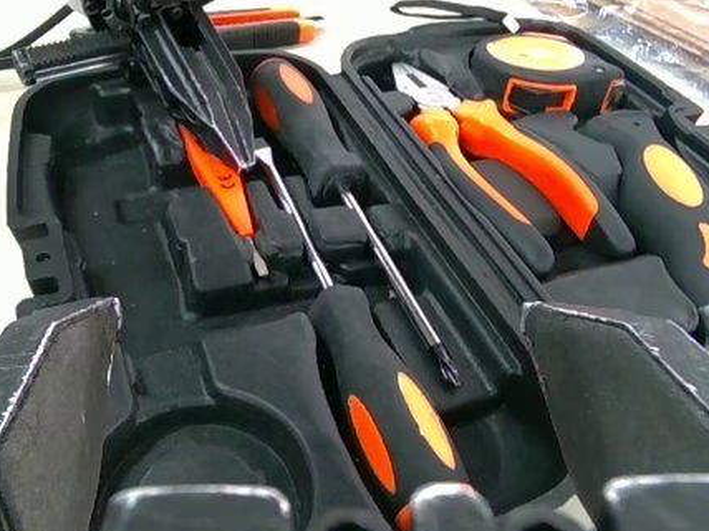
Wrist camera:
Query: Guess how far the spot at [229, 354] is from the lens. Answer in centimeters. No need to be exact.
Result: Around 19 centimeters.
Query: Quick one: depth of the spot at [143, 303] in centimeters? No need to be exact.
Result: 21 centimeters.
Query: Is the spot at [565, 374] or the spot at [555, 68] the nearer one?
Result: The spot at [565, 374] is nearer the lens.
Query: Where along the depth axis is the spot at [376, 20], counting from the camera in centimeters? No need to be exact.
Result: 42 centimeters.
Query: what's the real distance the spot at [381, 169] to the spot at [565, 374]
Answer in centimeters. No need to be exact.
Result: Roughly 18 centimeters in a straight line.
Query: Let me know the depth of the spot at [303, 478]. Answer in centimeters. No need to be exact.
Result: 16 centimeters, roughly.
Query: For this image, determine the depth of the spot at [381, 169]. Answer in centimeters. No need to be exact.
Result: Its depth is about 26 centimeters.
